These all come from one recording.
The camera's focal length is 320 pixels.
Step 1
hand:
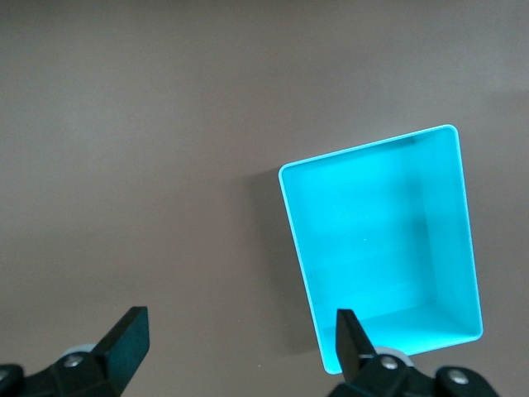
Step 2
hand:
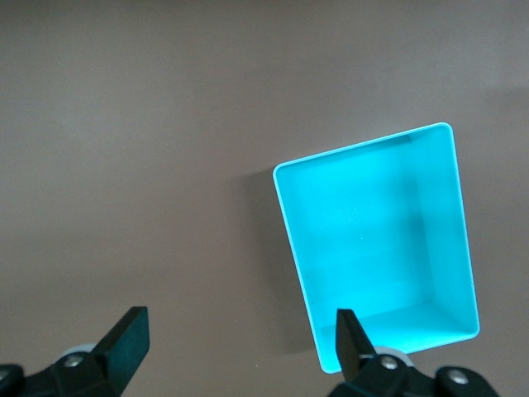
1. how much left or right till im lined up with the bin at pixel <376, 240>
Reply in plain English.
Around 0.200 metres to the right.
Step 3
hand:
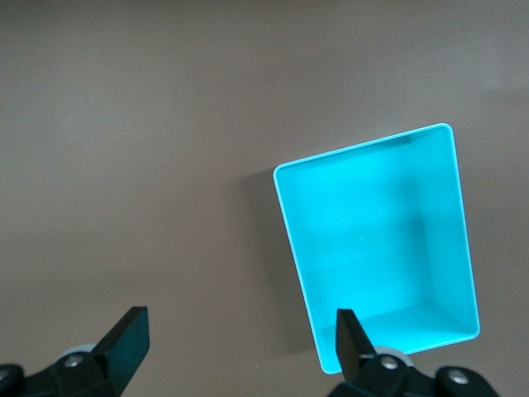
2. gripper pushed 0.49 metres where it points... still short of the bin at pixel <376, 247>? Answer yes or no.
No
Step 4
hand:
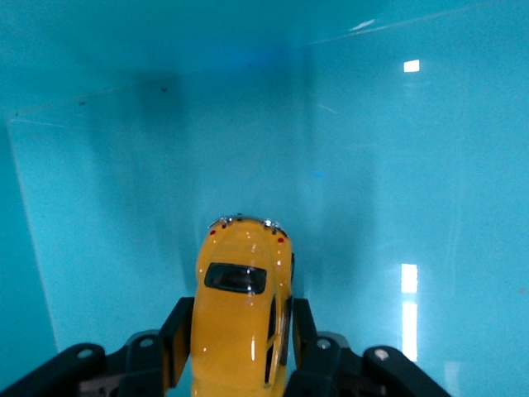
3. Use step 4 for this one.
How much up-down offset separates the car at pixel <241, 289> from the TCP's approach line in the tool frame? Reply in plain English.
A correction of 0.023 metres up.
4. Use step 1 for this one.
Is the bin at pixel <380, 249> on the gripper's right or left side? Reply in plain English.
Hmm, right.
